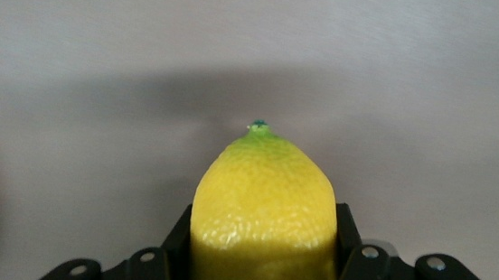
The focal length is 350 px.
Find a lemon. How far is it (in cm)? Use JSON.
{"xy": [264, 224], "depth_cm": 11.1}
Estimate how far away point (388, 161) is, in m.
0.21
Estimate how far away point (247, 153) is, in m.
0.13
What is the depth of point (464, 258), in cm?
21.7
